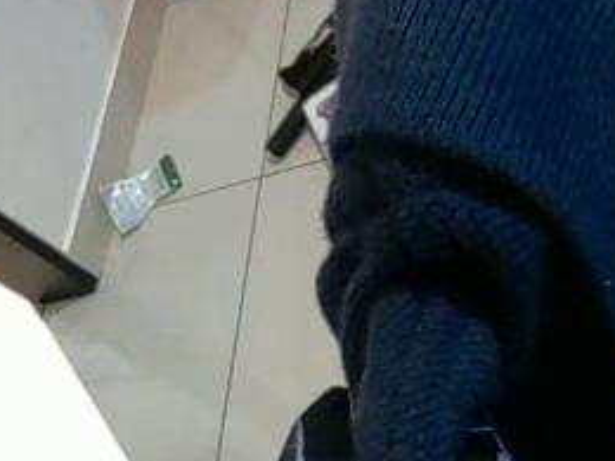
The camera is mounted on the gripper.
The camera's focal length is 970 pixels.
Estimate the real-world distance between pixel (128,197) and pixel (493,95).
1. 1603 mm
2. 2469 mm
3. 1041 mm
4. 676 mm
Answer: 1
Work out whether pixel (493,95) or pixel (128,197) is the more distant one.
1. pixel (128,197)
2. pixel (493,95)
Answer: 1
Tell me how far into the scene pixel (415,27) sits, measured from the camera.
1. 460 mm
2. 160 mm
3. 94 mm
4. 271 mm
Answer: 3
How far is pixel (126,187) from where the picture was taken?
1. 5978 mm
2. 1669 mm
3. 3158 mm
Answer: 2
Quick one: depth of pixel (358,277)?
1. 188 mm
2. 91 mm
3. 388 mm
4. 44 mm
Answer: 2
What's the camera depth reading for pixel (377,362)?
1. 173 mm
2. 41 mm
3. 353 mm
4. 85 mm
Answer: 4
